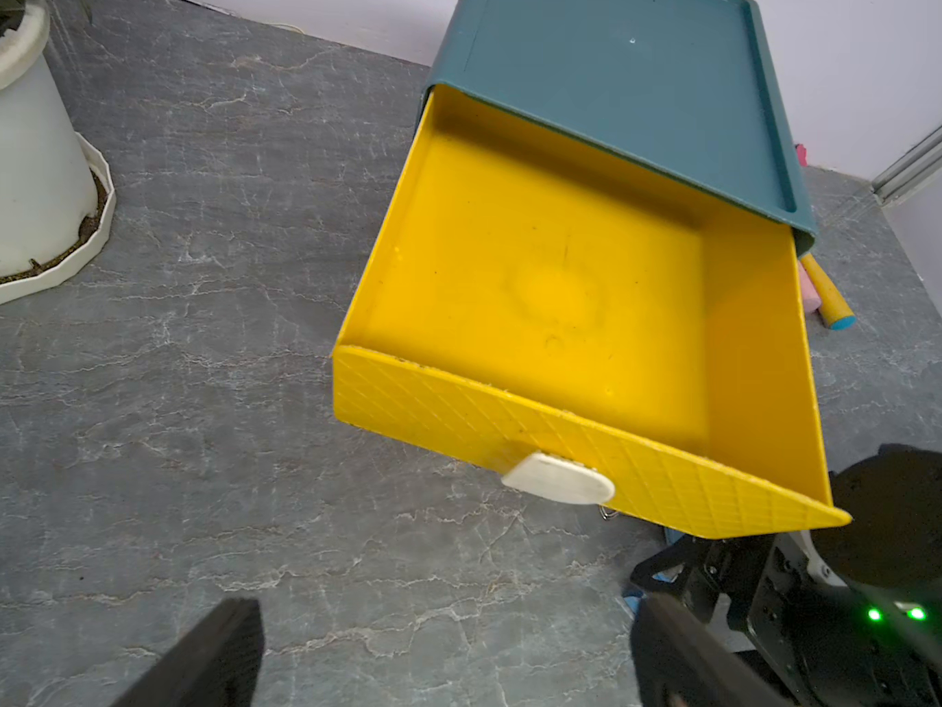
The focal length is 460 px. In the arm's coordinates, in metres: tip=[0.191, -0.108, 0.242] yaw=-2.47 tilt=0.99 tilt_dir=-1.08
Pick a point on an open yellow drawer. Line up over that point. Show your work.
Open yellow drawer: pixel (488, 409)
Where the gripper would land: (343, 624)
Offset right in the image: about 0.024 m
Offset up in the image: about 0.058 m
Image right, in the arm's axes = (cos(yaw), sin(yaw)) = (cos(-2.47), sin(-2.47)) = (-0.783, -0.622)
Image up, in the arm's axes = (-sin(yaw), cos(yaw)) = (0.622, -0.783)
Move = offset right * image right + offset up * image up = 0.024 * (-0.783, -0.622) + 0.058 * (0.622, -0.783) = (0.017, -0.060) m
Goal = tip + move = (0.191, -0.108) + (0.017, -0.060) = (0.208, -0.168) m
Length of the move = sqrt(0.017^2 + (-0.060)^2) = 0.062 m
Lined up already (within 0.02 m)? 0.062 >= 0.02, so no
